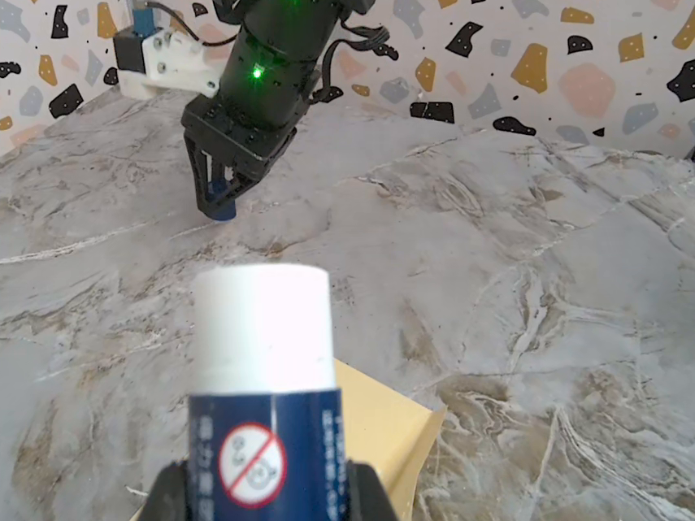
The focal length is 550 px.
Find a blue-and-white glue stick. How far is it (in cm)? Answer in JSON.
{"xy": [267, 445], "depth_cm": 7.8}
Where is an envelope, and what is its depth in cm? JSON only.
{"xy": [393, 428], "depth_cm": 33.3}
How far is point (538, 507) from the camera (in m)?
0.294
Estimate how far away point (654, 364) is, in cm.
36.1
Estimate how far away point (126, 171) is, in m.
0.596
